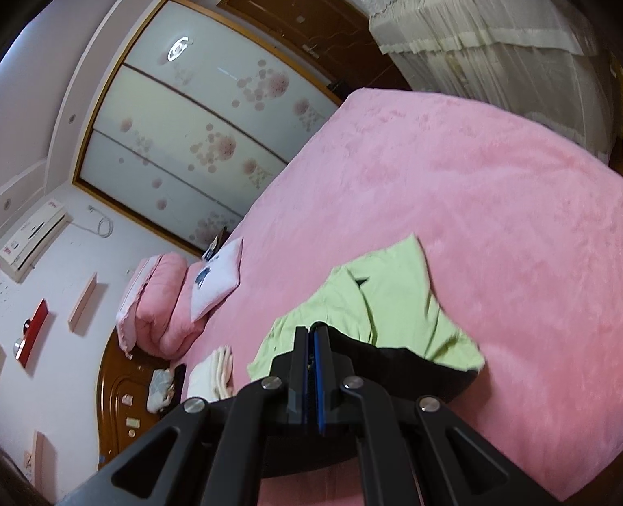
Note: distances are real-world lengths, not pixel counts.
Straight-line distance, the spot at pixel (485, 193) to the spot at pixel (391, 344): 0.32 metres.
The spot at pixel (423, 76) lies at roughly 1.27 metres from the camera.
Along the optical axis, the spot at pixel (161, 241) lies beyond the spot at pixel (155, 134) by 0.56 metres.
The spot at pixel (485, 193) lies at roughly 0.36 metres from the camera.
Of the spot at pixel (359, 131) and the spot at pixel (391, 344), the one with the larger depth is the spot at pixel (359, 131).
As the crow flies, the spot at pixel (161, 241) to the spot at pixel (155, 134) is 1.12 metres.
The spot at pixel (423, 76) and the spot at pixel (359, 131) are 0.98 metres apart.
